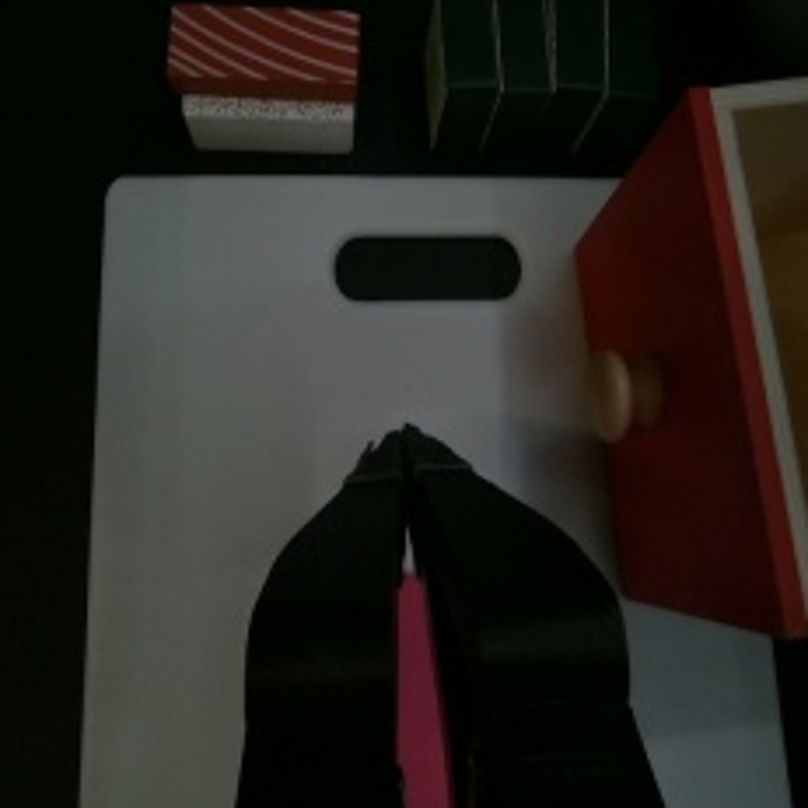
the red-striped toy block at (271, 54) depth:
21.3 cm
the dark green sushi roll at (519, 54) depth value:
21.5 cm
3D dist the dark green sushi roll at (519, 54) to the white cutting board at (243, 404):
15.2 cm
